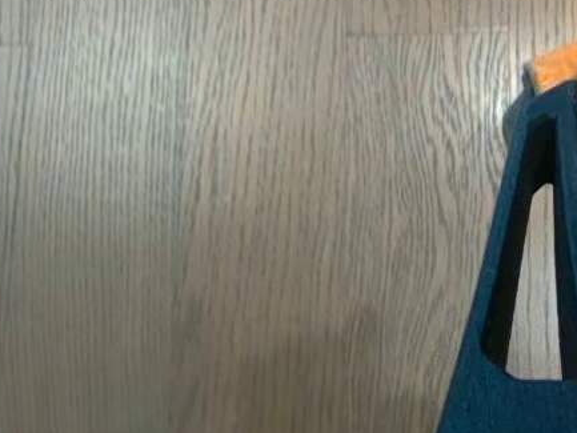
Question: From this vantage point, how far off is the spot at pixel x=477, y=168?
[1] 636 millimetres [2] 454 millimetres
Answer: 1

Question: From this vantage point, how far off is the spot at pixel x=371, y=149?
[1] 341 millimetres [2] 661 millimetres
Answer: 2

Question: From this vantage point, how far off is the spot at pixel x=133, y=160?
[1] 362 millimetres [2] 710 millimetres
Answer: 2

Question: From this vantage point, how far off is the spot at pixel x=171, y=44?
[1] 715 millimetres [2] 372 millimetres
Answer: 1

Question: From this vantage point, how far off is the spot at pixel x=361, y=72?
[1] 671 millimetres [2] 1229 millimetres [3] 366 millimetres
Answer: 1

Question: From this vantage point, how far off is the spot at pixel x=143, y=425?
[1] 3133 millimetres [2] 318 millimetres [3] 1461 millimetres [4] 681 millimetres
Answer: 4

